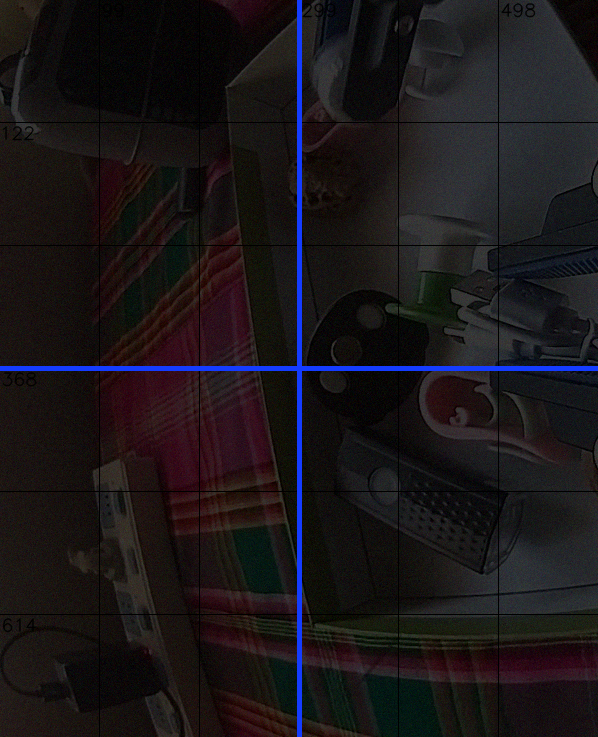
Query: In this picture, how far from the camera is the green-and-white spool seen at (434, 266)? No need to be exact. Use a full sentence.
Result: Looking through the camera, the green-and-white spool seen at (434, 266) is about 15 cm away.
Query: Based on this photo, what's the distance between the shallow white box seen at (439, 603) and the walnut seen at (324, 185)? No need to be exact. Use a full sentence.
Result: The straight-line distance between the shallow white box seen at (439, 603) and the walnut seen at (324, 185) is 16 cm.
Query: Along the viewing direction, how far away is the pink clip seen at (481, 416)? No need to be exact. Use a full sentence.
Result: The z-distance from the camera to the pink clip seen at (481, 416) is 15 cm.
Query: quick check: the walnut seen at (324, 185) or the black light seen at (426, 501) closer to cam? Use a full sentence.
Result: Of the two, the walnut seen at (324, 185) and the black light seen at (426, 501), the one nearest the camera is the black light.
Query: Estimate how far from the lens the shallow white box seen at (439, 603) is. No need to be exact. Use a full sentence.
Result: Along the camera's viewing axis, the shallow white box seen at (439, 603) is 17 cm out.
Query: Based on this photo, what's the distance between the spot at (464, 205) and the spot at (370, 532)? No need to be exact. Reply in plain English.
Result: Straight-line distance, the spot at (464, 205) to the spot at (370, 532): 13 cm.
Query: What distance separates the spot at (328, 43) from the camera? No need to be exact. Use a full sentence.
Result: Looking through the camera, the spot at (328, 43) is about 14 cm away.
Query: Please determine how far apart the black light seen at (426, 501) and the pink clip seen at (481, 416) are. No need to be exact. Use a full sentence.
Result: Taking depth into account, the black light seen at (426, 501) and the pink clip seen at (481, 416) are 3 cm apart.
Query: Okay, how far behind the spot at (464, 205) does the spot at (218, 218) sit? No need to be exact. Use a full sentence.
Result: The spot at (218, 218) sits deeper in the scene than the spot at (464, 205), by 12 cm.
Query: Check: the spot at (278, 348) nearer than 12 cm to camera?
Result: no
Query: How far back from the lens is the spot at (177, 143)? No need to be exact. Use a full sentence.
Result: The image puts the spot at (177, 143) at a depth of 26 cm.
